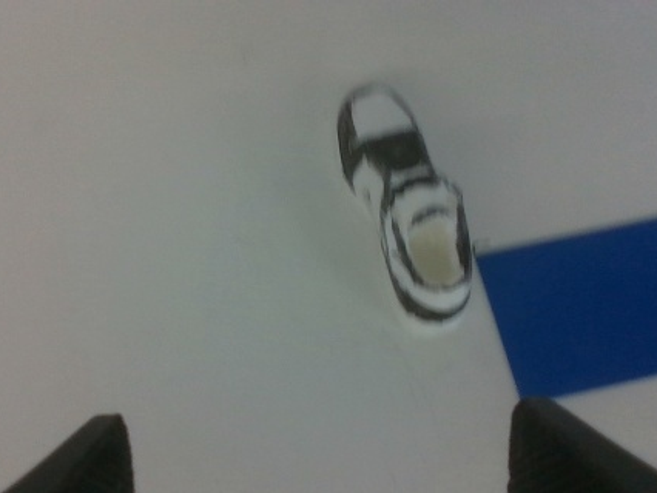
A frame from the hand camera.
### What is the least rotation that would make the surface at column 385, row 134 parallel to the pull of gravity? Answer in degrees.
approx. 66 degrees

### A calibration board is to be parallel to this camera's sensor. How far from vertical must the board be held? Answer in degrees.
approx. 68 degrees

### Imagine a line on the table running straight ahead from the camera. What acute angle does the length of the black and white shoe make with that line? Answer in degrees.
approx. 19 degrees

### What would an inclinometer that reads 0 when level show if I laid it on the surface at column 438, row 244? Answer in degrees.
approx. 28 degrees

